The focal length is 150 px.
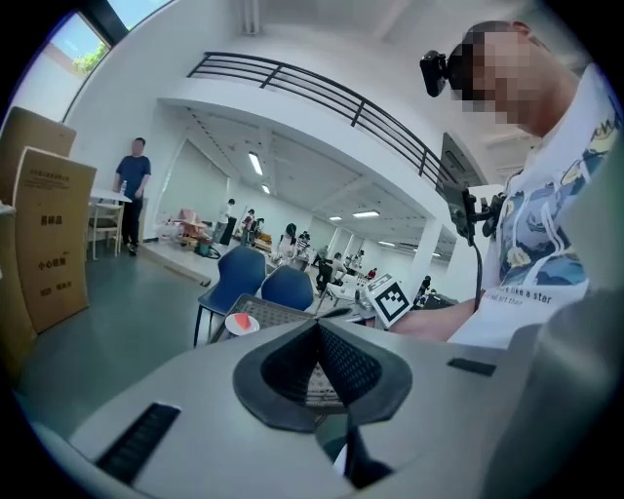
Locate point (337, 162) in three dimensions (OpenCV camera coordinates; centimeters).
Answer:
(46.2, -163.7, 253.5)

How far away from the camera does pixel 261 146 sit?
2888mm

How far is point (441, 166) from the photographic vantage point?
96.47 inches

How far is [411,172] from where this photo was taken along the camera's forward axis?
208.9cm

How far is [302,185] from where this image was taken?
4.50 metres

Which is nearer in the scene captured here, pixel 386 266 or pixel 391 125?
pixel 391 125

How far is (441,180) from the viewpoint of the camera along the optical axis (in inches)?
99.50

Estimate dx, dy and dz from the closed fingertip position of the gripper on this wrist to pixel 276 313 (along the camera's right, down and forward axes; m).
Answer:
(-0.233, 0.342, 0.732)

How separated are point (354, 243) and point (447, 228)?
3.84 m

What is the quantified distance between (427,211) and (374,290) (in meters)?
3.05

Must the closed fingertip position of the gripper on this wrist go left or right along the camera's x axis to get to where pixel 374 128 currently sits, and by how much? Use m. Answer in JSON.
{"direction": "right", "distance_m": 1.051}

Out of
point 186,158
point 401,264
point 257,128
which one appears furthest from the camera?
point 401,264

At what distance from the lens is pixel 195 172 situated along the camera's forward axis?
3.19m

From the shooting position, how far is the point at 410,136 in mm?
2150

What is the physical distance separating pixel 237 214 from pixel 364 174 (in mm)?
5358

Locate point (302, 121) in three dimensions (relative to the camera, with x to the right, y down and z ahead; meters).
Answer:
(-0.145, -1.736, 1.635)

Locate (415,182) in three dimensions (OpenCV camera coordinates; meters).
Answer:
(1.783, -1.151, 2.141)

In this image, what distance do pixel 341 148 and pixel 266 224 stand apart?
4915 millimetres

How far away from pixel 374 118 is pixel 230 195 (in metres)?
5.95

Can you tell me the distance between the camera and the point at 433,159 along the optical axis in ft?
7.82

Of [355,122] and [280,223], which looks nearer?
[355,122]

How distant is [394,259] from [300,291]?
5933 millimetres

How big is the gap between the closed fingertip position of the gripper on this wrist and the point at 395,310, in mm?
192

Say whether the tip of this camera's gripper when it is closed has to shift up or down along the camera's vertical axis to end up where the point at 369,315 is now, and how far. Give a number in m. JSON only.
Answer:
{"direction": "down", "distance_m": 0.074}

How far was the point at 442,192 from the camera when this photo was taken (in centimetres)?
261.7

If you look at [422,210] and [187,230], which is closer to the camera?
[422,210]

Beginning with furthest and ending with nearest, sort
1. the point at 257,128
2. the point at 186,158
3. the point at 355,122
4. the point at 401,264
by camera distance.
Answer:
the point at 401,264 → the point at 186,158 → the point at 257,128 → the point at 355,122
